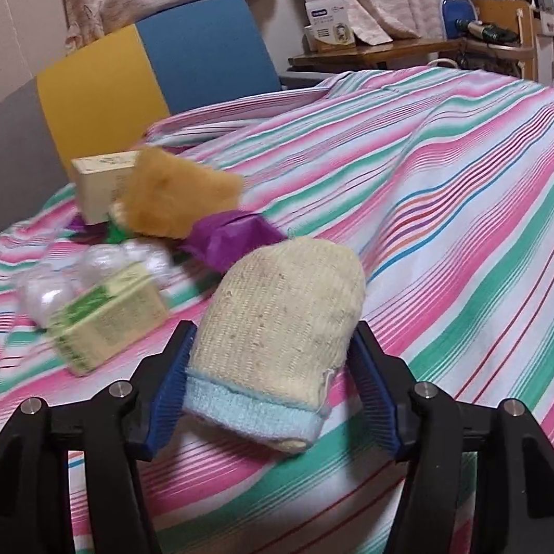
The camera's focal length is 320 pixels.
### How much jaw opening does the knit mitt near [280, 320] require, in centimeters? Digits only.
4.9

